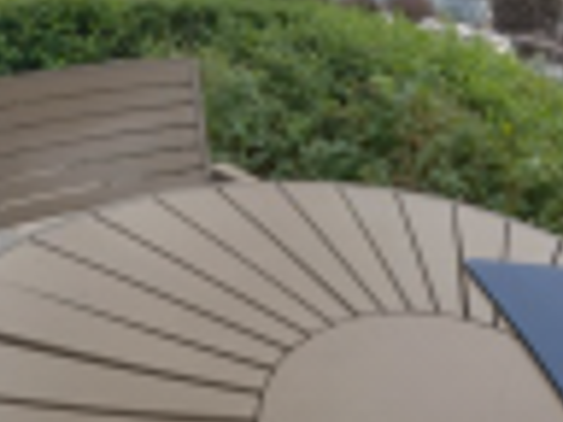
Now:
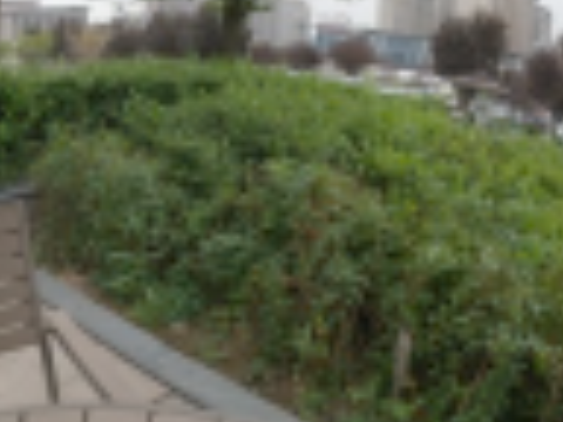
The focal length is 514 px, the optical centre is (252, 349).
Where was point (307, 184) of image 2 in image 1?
[411, 98]
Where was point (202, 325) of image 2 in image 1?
hidden
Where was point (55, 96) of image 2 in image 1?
[141, 17]
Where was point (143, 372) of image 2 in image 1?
hidden
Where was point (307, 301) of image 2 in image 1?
hidden
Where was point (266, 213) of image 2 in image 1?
[370, 124]
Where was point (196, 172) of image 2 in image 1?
[294, 87]
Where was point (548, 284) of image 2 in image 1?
out of view
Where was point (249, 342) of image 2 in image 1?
hidden
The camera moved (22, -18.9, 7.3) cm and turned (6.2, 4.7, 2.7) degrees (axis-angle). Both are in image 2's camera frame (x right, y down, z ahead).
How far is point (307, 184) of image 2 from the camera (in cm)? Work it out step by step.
Same point in image 1: (411, 98)
Lens distortion: too large to triangulate
Estimated depth ≈ 180.6 cm
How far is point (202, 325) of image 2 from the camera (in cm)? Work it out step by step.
Same point in image 1: hidden, so can't triangulate
Estimated depth ≈ 214.8 cm
